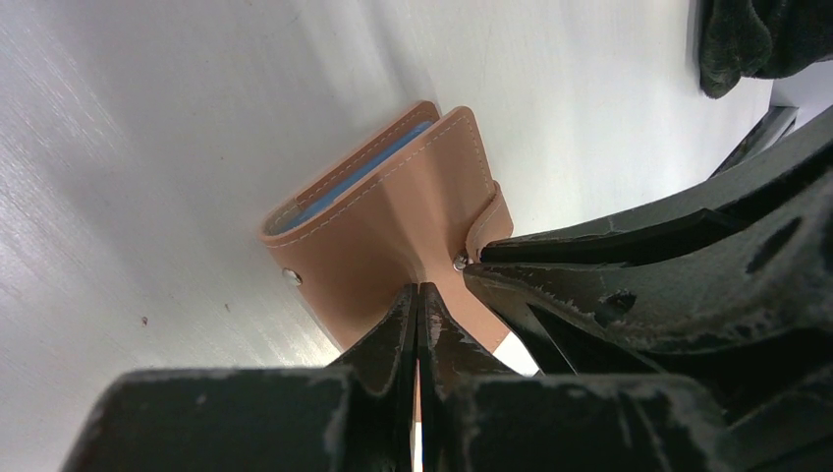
**Question:** Determine whether the gripper is lined up with the leather at (420, 211) to a tolerance of 3.8 centimetres.
**Answer:** Yes.

